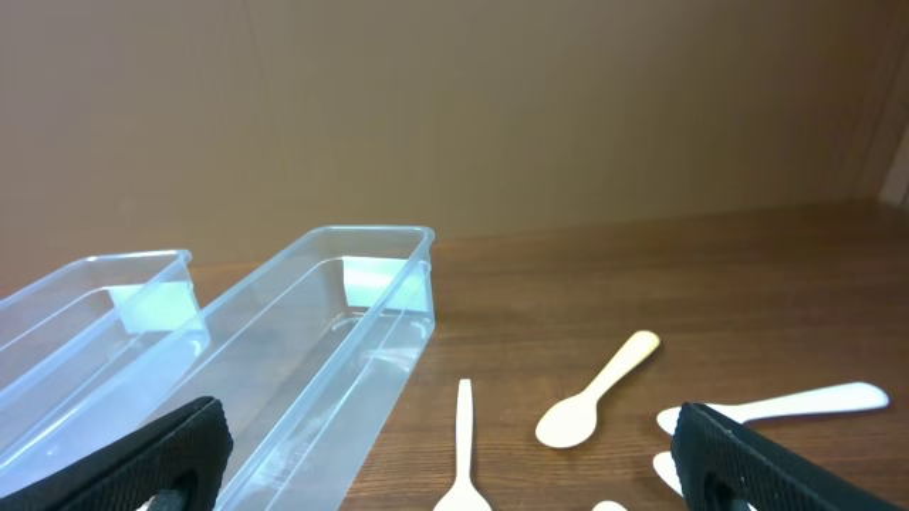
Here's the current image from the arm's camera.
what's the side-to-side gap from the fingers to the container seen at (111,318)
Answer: left: 10.5 inches
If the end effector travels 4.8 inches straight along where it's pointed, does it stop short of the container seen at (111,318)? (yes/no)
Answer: yes
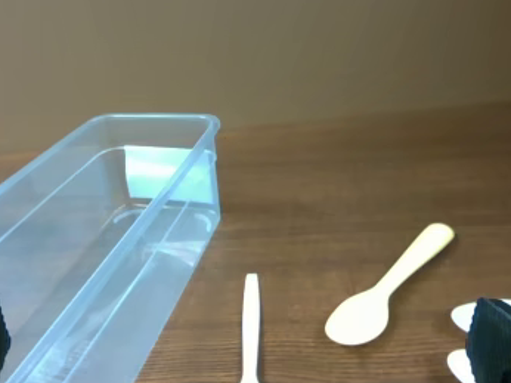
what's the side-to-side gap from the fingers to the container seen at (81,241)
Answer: left: 5.5 inches
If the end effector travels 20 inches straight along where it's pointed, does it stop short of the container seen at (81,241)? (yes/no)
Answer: no
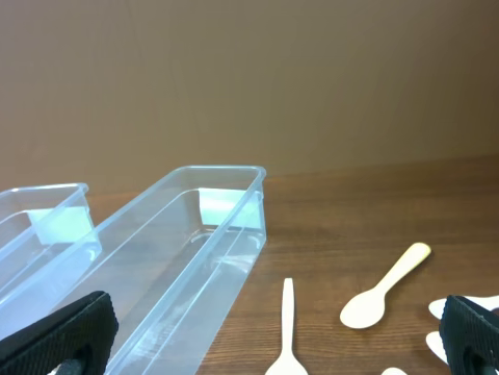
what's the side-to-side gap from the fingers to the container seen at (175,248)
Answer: left: 5.3 inches
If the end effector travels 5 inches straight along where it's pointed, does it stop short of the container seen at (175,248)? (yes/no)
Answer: yes
